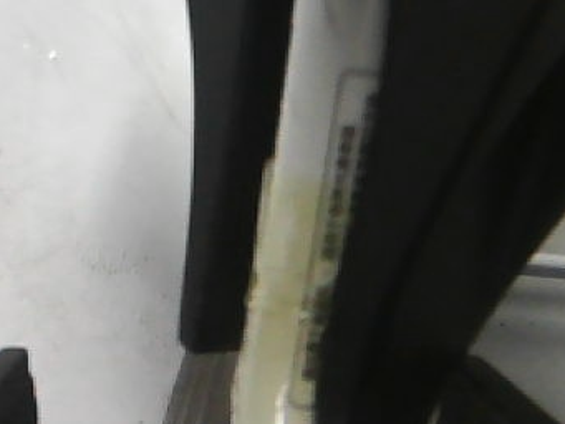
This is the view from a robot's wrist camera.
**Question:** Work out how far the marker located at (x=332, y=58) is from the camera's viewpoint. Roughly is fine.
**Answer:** Around 4 inches

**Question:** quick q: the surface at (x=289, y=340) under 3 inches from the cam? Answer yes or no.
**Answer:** No

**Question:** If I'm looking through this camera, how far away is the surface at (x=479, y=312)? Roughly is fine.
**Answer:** Around 4 inches

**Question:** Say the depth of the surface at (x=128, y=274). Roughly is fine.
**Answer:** Around 9 inches

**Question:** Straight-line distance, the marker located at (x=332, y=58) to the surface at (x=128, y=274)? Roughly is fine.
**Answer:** Around 6 inches

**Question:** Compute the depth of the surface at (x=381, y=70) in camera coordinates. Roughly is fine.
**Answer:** Around 4 inches

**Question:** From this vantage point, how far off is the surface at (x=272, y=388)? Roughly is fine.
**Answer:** Around 4 inches

